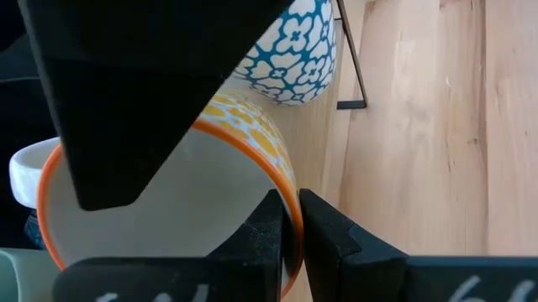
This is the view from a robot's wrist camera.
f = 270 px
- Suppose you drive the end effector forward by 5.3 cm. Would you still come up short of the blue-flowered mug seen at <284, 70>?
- Yes
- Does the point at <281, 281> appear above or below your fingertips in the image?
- Below
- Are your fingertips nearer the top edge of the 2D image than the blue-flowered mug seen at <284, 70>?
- No
